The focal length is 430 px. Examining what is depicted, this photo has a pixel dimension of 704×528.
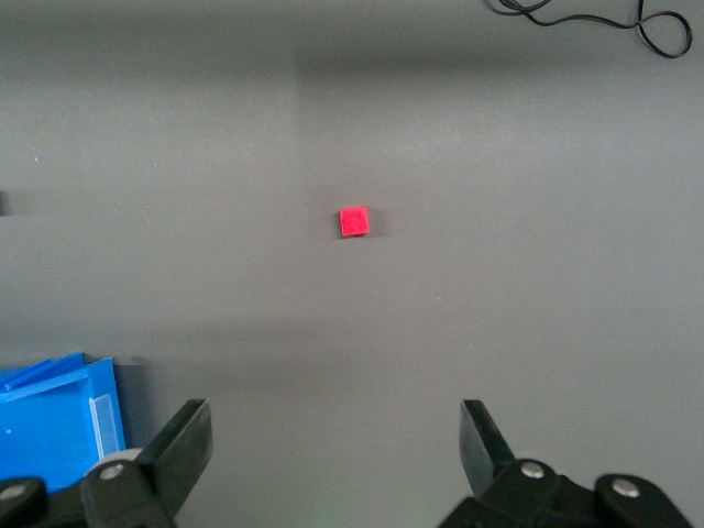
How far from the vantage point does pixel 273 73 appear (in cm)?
58.4

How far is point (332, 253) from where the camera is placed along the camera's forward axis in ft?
2.036

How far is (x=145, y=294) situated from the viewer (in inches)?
25.42

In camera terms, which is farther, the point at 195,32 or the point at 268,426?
the point at 268,426

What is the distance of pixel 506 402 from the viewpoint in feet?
2.115

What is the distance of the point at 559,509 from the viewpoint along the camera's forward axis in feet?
0.319

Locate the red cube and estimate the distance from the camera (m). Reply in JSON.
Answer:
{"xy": [354, 221], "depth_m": 0.577}

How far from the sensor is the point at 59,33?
0.589 m

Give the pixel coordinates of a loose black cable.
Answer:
(594,18)

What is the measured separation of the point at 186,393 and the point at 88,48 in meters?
0.523

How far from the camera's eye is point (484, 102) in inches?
22.68

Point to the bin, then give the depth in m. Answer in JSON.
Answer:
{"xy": [67, 418], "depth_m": 0.673}

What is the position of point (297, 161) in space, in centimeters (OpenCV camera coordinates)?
(-8.1, -14.8, 60.1)

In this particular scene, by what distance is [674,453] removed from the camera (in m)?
0.645

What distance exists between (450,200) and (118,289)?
515 mm

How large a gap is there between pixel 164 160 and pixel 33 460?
0.540m

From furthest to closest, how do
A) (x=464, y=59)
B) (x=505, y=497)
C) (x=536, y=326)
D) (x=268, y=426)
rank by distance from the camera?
(x=268, y=426) > (x=536, y=326) > (x=464, y=59) > (x=505, y=497)

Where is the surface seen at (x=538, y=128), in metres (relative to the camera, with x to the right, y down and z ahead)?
(0.251, -0.188, 0.578)

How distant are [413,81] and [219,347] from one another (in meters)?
0.479

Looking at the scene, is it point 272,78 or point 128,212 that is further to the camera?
point 128,212
